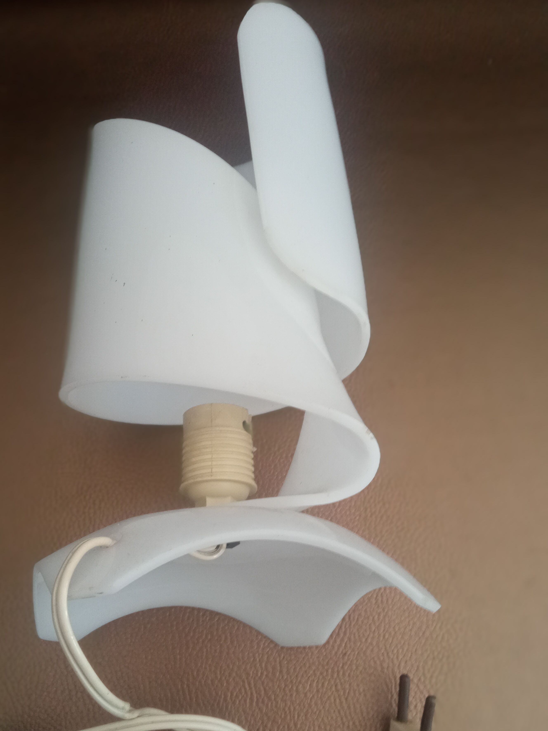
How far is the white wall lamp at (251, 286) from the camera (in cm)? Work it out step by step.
Edge pixels: (247, 12), (365, 591)
Real size ~ 25.9 cm
Size in the image = sqrt((365 - 247)**2 + (591 - 12)**2) = 591 px
Focal length ~ 670 px
Distance = focal length * real size / size in the image = 670 * 25.9 / 591 = 29.4 cm
